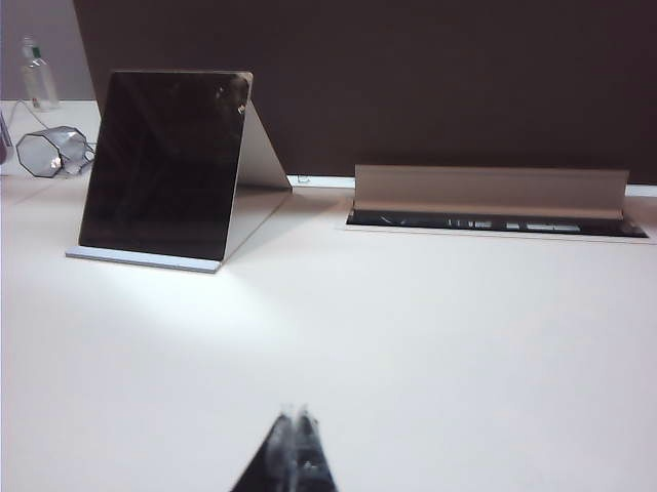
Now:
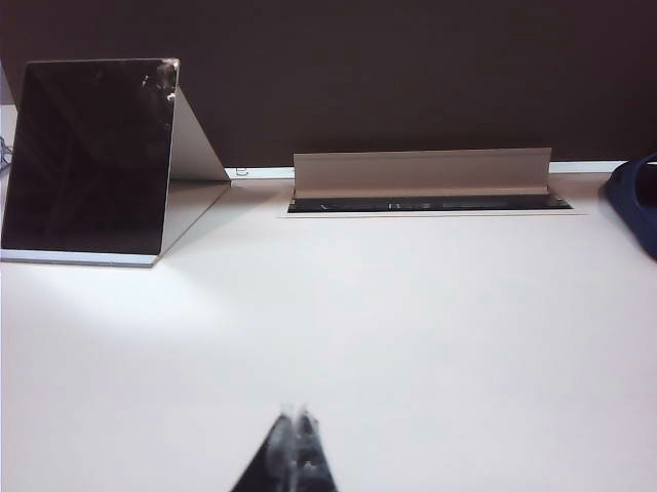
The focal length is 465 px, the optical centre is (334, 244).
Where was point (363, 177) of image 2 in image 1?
[425, 192]
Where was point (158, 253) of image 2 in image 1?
[221, 259]
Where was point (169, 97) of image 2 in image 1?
[240, 110]
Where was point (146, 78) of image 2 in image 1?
[220, 90]
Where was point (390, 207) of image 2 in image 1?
[450, 224]
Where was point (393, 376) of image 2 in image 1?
[446, 409]
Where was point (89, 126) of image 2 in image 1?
[165, 134]
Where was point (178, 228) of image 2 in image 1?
[241, 234]
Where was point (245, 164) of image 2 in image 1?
[308, 171]
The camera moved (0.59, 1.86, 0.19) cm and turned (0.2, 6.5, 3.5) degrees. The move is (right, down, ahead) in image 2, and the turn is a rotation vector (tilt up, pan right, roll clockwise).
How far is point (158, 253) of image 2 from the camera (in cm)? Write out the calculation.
Match in image 1: (221, 259)
Lens distortion: small
With the camera's turn undone = (221, 259) rotated by (-0.2, -6.5, -3.5) degrees = (165, 270)
Shift in y = 270 - 253 = 17 px
Pixels from centre = 270 - 244 = 26 px
Depth = (focal length * move down - pixels from centre * move ahead) / shift = (465 * 1.86 - 26 * 0.19) / 17 = (864.9 - 4.94) / 17 = 859.96 / 17 = 50.6 cm
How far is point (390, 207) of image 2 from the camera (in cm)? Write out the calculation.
Match in image 1: (450, 224)
Lens distortion: small
With the camera's turn undone = (450, 224) rotated by (-0.2, -6.5, -3.5) degrees = (394, 221)
Shift in y = 221 - 207 = 14 px
Pixels from centre = 221 - 244 = -23 px
Depth = (focal length * move down - pixels from centre * move ahead) / shift = (465 * 1.86 - (-23) * 0.19) / 14 = (864.9 - (-4.37)) / 14 = 869.27 / 14 = 62.1 cm
